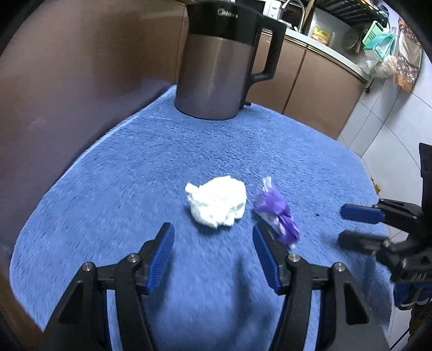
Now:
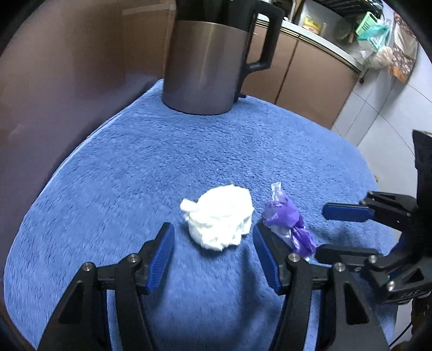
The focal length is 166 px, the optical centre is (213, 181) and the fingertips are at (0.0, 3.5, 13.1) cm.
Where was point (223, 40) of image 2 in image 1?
[230, 53]
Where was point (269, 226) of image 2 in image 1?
[259, 213]
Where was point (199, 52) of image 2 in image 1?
[208, 63]
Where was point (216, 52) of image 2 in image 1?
[223, 64]
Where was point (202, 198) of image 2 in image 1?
[204, 186]
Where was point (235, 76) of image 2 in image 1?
[240, 86]
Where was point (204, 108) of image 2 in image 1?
[212, 113]
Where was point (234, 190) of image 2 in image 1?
[230, 181]
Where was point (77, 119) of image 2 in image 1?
[98, 116]
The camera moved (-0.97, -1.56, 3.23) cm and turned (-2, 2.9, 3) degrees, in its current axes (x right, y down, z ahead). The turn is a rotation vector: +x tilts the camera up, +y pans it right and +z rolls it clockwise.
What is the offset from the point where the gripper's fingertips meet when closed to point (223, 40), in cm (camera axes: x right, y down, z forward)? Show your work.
Match in image 1: (230, 53)
Lens distortion: too large to triangulate
Estimated depth: about 18.1 cm
Right of the camera: about 1.4 cm
Down from the camera: about -21.1 cm
Offset = (right, down, depth) - fingertips = (1.4, -21.1, 18.1) - (0.0, 3.5, 13.1) = (1.4, -24.6, 5.0) cm
Between the fingers? no
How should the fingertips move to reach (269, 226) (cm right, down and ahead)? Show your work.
Match in image 1: (259, 213)
Lens distortion: too large to triangulate
Estimated depth: about 14.5 cm
Right of the camera: about 5.1 cm
Down from the camera: about 4.2 cm
Offset = (right, down, depth) - fingertips = (5.1, 4.2, 14.5) - (0.0, 3.5, 13.1) = (5.1, 0.7, 1.4) cm
Between the fingers? no
